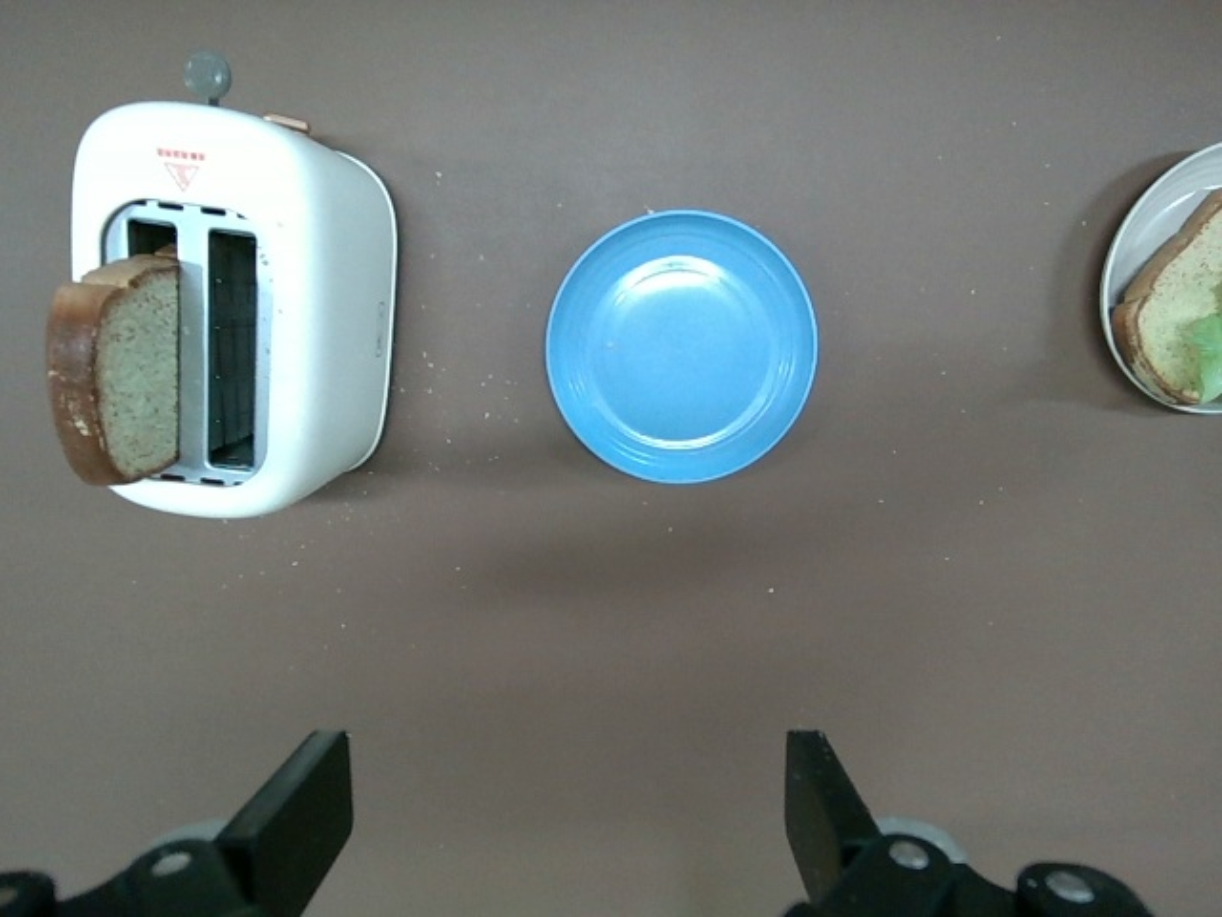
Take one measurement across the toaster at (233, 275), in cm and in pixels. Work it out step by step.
True size ≈ 21.6 cm
Edges: (233, 111), (233, 516)
Size in pixels = 516 - 111 = 405 px
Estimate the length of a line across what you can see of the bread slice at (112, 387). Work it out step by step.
True size ≈ 10.5 cm
Edges: (112, 264), (112, 484)
Size in pixels = 484 - 264 = 220 px
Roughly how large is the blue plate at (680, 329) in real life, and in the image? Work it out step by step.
True size ≈ 19.8 cm
Edges: (681, 211), (681, 482)
Size in pixels = 482 - 211 = 271 px
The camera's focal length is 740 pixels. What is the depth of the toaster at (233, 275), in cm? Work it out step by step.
Distance from the camera = focal length * true size / size in pixels = 740 * 21.6 / 405 = 39.5 cm
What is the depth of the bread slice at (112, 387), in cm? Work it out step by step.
Distance from the camera = focal length * true size / size in pixels = 740 * 10.5 / 220 = 35.3 cm
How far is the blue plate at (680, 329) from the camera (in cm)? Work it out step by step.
Distance from the camera = focal length * true size / size in pixels = 740 * 19.8 / 271 = 54.1 cm
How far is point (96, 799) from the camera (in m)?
0.641
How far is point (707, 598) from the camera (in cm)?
61.2
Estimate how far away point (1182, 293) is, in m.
0.533
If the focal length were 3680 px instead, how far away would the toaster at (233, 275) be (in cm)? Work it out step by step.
Distance from the camera = focal length * true size / size in pixels = 3680 * 21.6 / 405 = 196.3 cm
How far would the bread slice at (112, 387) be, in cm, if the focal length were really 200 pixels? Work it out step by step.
Distance from the camera = focal length * true size / size in pixels = 200 * 10.5 / 220 = 9.5 cm
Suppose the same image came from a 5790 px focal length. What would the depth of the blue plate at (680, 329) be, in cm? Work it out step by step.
Distance from the camera = focal length * true size / size in pixels = 5790 * 19.8 / 271 = 423.0 cm
